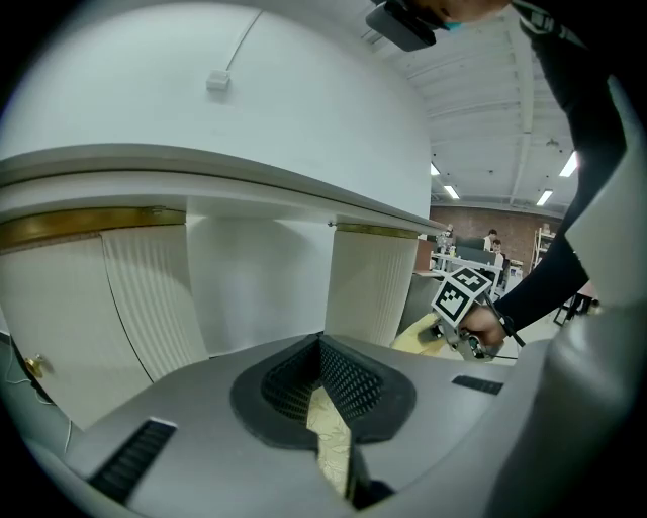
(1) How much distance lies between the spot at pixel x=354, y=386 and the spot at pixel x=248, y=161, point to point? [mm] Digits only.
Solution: 150
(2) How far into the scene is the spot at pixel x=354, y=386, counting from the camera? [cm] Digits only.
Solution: 6.8
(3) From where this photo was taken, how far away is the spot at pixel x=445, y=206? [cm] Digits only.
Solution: 441.2
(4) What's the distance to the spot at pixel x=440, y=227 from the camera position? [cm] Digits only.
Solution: 32.2
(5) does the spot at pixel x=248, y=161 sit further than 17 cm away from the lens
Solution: no
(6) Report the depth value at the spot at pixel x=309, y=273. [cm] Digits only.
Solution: 76.8
